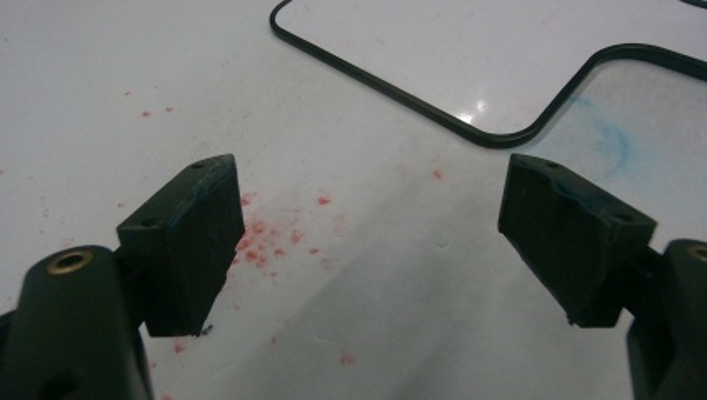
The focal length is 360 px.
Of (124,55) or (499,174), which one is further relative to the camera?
(124,55)

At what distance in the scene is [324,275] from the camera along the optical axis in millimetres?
129

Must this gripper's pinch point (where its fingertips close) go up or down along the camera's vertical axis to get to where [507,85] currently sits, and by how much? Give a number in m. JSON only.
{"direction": "up", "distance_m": 0.045}

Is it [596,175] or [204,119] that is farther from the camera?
[204,119]

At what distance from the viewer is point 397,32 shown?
185 mm

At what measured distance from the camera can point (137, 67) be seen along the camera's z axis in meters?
0.21

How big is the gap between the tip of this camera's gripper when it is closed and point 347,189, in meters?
0.04

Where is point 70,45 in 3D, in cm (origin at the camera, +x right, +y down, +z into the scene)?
(-17.9, -9.8, 22.8)

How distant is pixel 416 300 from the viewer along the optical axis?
0.395ft

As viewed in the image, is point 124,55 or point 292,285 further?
point 124,55

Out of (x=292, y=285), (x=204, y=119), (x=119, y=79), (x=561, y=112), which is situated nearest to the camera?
(x=292, y=285)

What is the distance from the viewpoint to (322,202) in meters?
0.14

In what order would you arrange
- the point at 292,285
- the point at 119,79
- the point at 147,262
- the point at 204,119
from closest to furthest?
the point at 147,262 → the point at 292,285 → the point at 204,119 → the point at 119,79

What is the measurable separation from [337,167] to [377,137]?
0.02 metres

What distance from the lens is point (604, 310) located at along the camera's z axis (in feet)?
0.24

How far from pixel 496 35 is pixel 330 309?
14.8 cm

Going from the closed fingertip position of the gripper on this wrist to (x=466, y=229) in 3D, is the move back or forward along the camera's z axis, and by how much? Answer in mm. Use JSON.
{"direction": "forward", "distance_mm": 23}

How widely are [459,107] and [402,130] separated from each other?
2.6cm

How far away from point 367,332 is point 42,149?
0.19m

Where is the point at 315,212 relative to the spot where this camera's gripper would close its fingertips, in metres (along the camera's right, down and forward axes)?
(-0.019, 0.009, 0.034)

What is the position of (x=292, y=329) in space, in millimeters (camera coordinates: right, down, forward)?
(-20, 43, 121)

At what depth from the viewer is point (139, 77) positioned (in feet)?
0.66

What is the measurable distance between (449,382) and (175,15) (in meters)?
0.25

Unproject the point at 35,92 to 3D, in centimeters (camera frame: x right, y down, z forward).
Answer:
(-18.3, -6.2, 20.7)

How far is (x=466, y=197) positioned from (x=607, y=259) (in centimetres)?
6.9

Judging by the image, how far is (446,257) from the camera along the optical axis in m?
0.13

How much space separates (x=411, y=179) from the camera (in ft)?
0.47
